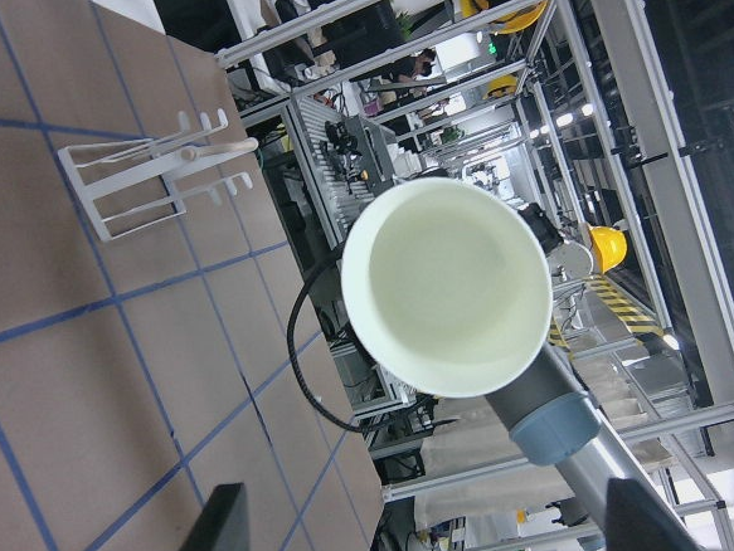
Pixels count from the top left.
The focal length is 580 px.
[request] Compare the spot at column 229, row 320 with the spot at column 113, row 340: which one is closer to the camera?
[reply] The spot at column 113, row 340.
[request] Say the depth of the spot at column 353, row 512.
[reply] 1.304 m.
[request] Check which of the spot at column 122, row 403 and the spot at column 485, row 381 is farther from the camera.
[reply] The spot at column 122, row 403.
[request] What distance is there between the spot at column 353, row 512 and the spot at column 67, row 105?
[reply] 0.988 m.
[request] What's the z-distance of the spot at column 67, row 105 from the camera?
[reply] 0.811 m.
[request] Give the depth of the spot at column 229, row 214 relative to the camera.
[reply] 1.193 m.
